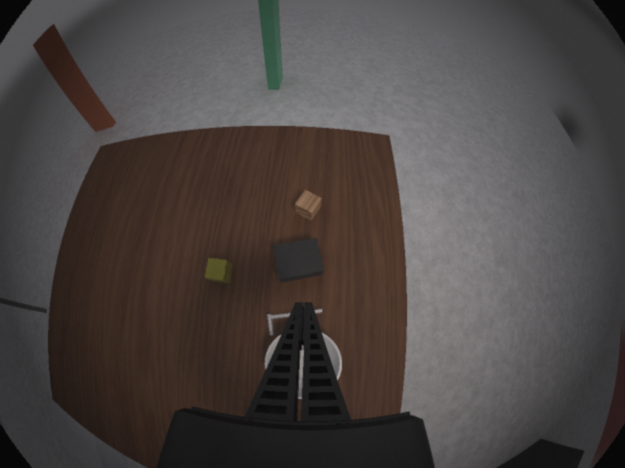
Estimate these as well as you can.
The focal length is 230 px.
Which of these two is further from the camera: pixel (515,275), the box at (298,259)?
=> Pixel (515,275) is farther.
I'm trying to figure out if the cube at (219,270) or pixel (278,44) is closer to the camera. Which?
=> The cube at (219,270) is nearer.
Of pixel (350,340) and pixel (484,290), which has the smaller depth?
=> Going with pixel (350,340).
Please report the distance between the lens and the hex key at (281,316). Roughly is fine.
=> It's about 31cm away.
